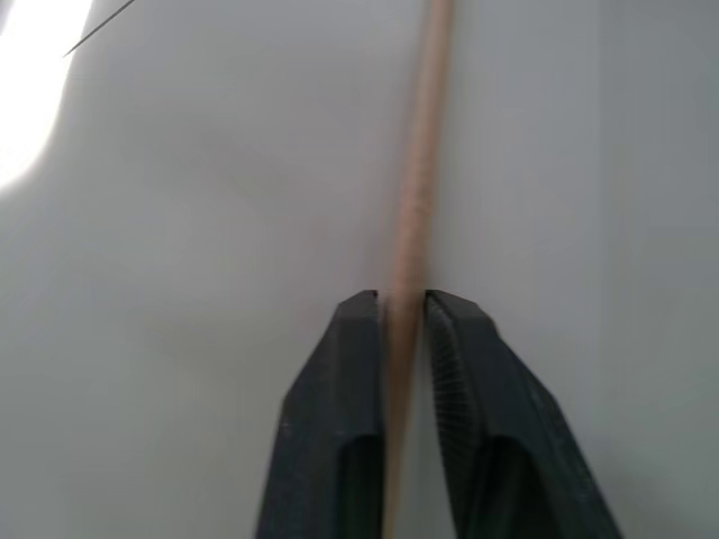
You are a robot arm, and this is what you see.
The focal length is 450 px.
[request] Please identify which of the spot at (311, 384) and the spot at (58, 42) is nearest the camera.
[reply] It looks like the spot at (311, 384) is nearer.
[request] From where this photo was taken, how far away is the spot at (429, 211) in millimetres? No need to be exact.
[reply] Around 101 mm.
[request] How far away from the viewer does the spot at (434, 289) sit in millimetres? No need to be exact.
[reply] The camera is 98 mm from the spot at (434, 289).
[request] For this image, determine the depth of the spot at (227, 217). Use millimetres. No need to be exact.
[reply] Its depth is about 110 mm.
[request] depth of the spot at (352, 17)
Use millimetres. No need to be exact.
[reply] It's roughly 118 mm from the lens.
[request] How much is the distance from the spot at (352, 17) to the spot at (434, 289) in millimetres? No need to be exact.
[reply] Close to 76 mm.
